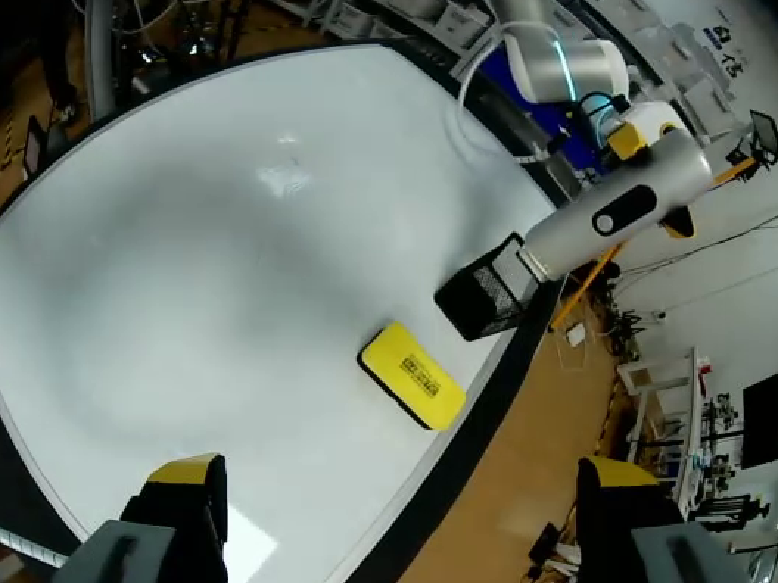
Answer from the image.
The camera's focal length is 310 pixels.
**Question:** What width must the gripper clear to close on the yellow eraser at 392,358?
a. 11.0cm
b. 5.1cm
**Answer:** b.

